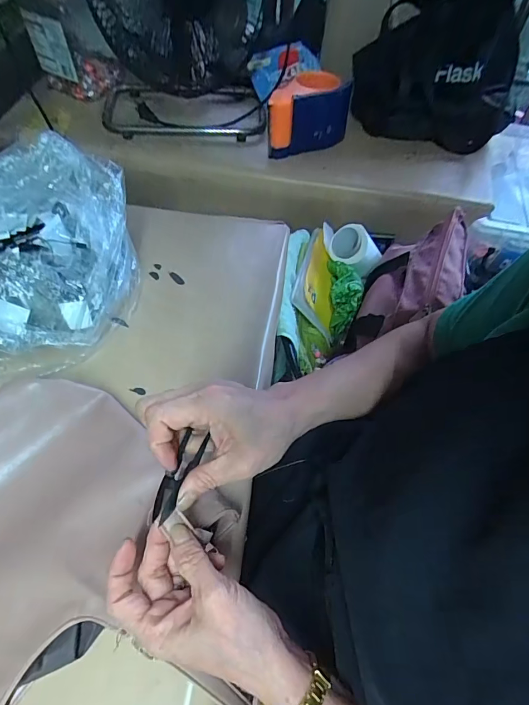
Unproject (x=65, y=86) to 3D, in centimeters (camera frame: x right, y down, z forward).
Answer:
(-37.6, -48.2, 84.9)

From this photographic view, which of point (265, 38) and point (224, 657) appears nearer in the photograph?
point (224, 657)

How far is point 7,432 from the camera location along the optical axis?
38.0 centimetres

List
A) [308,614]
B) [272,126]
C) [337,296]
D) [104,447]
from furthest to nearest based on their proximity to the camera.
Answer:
[272,126], [337,296], [104,447], [308,614]

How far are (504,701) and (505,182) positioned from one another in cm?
105.1

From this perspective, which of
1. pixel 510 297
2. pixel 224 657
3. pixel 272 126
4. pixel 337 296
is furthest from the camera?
pixel 272 126

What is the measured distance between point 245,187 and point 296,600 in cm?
68.9

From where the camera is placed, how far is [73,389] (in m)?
0.419

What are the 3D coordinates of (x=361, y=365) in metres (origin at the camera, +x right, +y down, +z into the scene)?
(0.090, 0.017, 0.371)

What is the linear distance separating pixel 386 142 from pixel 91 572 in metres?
0.857

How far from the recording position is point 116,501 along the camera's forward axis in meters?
0.337

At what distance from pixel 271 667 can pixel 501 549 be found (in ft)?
0.503

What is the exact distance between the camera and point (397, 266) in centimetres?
64.9

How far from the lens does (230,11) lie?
70.6cm

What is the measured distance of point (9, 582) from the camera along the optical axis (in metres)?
0.304

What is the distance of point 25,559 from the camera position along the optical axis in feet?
1.026

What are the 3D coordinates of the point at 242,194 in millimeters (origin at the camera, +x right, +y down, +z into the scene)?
(-42, -280, 808)

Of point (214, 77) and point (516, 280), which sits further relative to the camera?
point (214, 77)

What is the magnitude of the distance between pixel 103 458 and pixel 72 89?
0.779 metres

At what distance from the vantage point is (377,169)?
0.773m

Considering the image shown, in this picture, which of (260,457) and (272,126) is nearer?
(260,457)

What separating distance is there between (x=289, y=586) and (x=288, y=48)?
3.005ft

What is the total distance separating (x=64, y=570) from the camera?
30.3cm
